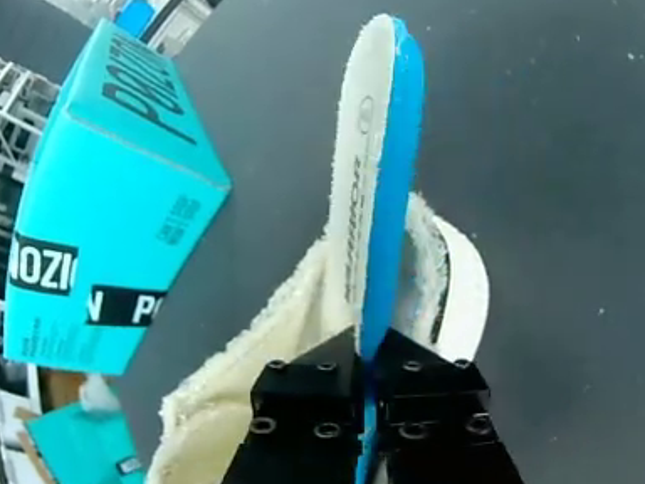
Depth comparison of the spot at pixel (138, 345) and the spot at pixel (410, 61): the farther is the spot at pixel (138, 345).
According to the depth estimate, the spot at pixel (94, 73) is 234 mm from the camera.
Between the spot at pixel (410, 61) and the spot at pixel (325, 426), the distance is 91 mm.
